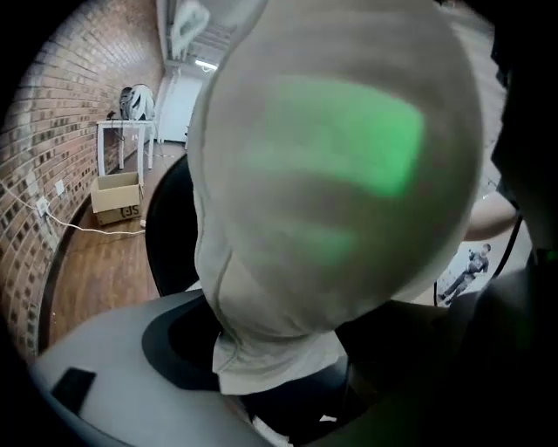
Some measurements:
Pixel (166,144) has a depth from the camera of 2.48 m.
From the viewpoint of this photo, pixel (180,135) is 2.70 m away.
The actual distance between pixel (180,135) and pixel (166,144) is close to 0.46 m.
